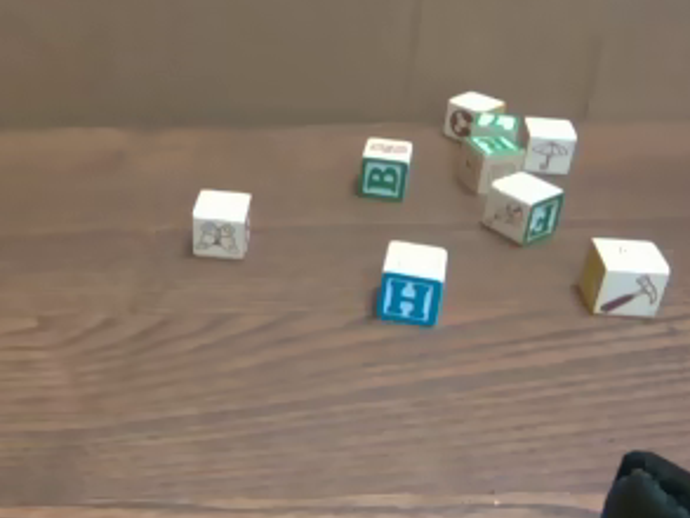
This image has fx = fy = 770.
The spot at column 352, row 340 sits 395 millimetres from the camera.
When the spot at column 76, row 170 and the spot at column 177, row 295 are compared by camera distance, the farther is the spot at column 76, row 170.
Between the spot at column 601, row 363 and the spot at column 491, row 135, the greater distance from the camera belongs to the spot at column 491, row 135.
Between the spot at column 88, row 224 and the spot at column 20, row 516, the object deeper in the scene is the spot at column 88, row 224.
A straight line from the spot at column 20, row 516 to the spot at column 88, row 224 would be 225 millimetres long.
